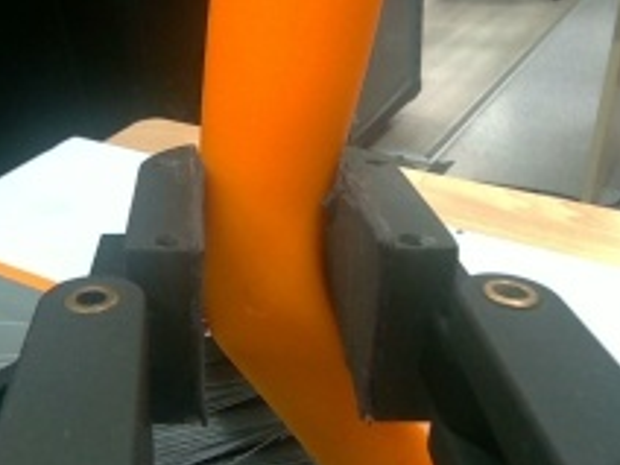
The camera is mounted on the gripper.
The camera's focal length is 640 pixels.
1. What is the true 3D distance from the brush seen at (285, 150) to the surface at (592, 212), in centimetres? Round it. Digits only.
46
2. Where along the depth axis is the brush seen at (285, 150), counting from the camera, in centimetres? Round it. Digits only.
9
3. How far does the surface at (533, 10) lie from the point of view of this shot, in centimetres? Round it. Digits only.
315
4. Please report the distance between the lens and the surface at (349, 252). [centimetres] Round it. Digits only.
9
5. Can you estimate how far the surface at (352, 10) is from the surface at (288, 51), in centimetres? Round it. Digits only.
1
